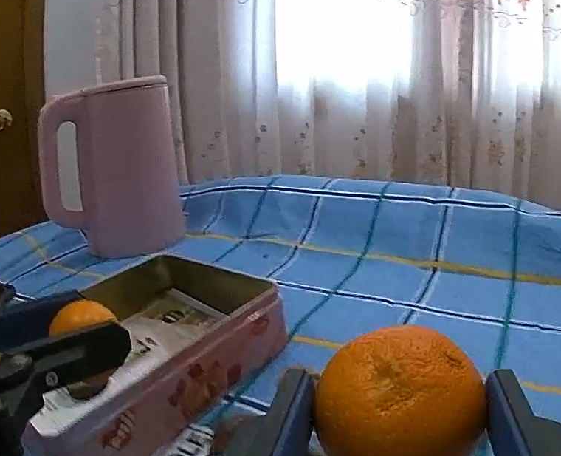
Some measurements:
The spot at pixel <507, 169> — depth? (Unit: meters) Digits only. 1.677
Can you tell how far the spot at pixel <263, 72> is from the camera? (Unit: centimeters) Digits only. 120.0
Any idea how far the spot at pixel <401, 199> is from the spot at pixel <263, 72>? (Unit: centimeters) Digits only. 83.6
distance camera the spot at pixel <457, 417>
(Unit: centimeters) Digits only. 9.5
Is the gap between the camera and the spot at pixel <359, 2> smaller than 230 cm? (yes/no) yes
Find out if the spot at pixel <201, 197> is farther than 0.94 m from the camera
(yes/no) no
